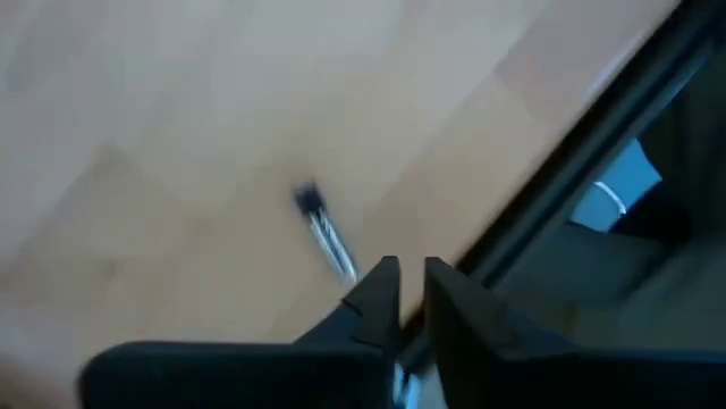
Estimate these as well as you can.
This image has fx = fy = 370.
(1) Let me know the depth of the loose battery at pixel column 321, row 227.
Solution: That's 16.2 cm.
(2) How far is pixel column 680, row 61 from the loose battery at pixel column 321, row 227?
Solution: Roughly 19.3 cm.
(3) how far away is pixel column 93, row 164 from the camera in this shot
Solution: Around 13.9 cm.
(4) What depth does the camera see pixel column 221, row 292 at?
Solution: Somewhere near 15.9 cm.
